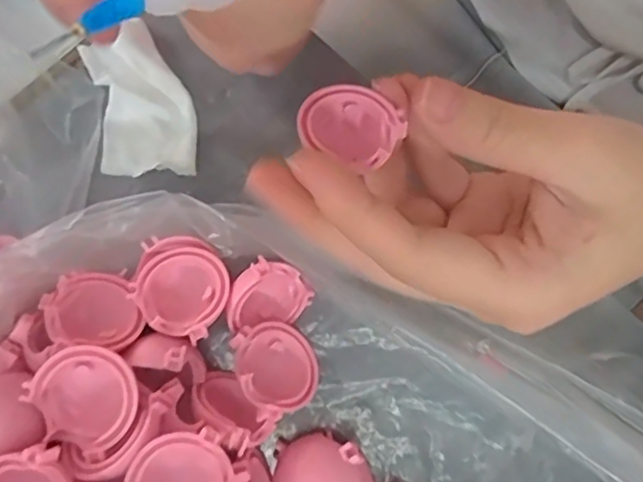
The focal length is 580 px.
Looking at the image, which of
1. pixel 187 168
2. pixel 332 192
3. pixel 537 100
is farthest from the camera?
pixel 537 100

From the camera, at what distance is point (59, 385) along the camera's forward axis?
0.580 ft

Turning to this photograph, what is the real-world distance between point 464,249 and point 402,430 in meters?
0.081

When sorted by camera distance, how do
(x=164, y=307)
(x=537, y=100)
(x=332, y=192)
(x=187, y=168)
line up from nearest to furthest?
1. (x=332, y=192)
2. (x=164, y=307)
3. (x=187, y=168)
4. (x=537, y=100)

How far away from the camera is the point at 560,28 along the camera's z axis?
34.8 centimetres

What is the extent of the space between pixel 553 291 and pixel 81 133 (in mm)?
175

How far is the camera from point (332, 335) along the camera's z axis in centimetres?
21.3

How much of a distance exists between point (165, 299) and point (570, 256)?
12.8 cm

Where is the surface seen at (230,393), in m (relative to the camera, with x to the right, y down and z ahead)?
(-0.030, 0.051, 0.200)

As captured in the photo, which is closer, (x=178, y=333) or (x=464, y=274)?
(x=464, y=274)

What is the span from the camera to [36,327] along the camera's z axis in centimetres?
19.1

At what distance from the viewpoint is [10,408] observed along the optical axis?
0.172 m

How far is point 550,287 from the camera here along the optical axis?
6.31 inches

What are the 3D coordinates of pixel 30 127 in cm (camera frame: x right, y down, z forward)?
(-11.1, -4.4, 22.3)

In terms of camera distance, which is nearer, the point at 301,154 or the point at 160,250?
the point at 301,154

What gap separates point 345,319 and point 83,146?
0.387 ft

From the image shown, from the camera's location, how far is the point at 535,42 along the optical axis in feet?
1.171

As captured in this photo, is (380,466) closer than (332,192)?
No

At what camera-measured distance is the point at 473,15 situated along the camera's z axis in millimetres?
389

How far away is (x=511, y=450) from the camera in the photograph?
206 mm

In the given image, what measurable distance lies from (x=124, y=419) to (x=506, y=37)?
1.063 feet

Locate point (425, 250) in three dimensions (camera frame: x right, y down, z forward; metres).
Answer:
(0.028, 0.003, 0.155)

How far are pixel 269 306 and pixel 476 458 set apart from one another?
89 mm
